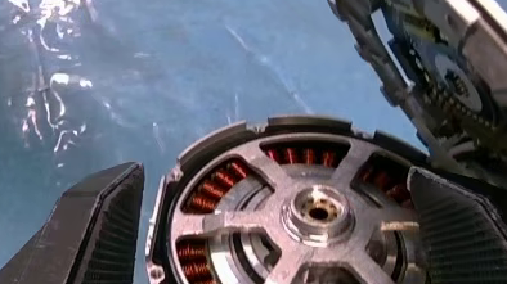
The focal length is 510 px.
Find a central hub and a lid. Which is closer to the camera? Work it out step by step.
Central hub: pixel (321, 217), depth: about 13.3 cm
Lid: pixel (484, 100), depth: about 9.4 cm
Comparison: 9.4 < 13.3
Closer: lid
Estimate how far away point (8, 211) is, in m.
0.197
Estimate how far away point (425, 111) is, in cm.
12.4
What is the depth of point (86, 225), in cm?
7.5
